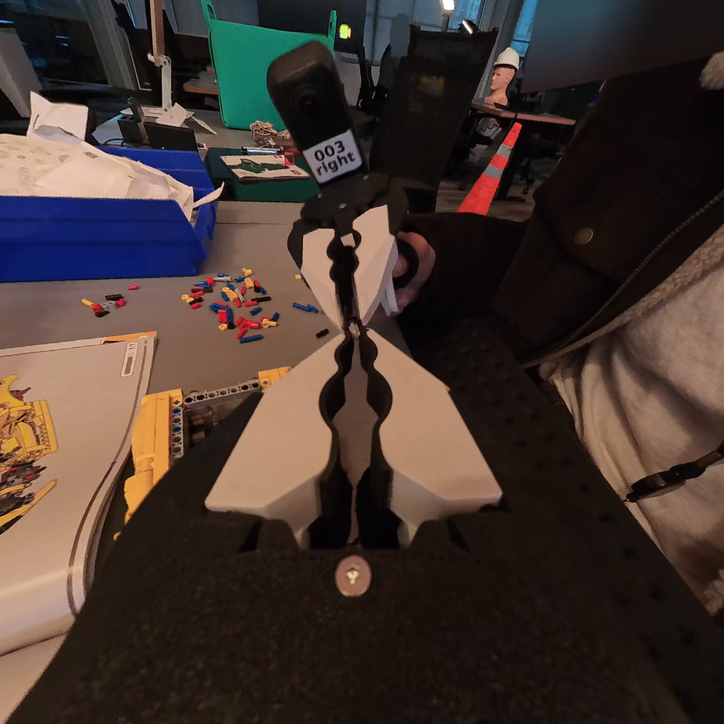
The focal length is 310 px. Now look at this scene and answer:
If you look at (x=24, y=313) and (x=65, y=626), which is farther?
(x=24, y=313)

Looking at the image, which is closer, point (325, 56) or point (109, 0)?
point (325, 56)

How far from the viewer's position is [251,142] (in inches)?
38.52

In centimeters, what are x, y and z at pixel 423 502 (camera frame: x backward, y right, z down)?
(-6.6, 1.3, 3.0)

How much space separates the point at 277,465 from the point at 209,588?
27 millimetres

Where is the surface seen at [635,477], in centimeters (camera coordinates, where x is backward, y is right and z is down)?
(-27.5, 24.4, 10.2)

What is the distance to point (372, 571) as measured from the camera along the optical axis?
0.168ft

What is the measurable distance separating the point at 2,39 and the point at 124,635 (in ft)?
18.678

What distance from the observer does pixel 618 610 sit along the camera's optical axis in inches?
1.95

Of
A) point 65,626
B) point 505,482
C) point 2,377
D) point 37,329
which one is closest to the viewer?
point 505,482

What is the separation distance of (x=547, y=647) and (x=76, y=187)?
0.542m

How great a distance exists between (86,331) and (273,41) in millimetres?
1147

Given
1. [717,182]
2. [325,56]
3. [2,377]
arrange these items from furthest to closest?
[2,377] → [717,182] → [325,56]

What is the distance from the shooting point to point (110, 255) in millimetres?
373

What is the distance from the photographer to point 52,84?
3745 millimetres

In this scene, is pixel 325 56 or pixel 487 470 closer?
pixel 487 470

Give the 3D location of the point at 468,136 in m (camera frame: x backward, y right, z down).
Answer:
(-3.191, 1.101, -2.346)

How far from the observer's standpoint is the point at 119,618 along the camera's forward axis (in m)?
0.048

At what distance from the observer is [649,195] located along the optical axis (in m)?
0.241

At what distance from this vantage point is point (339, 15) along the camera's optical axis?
4.475 metres

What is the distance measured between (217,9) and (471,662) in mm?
7012

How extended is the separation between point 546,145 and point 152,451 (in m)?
4.251

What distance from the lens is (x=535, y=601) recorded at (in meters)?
0.047
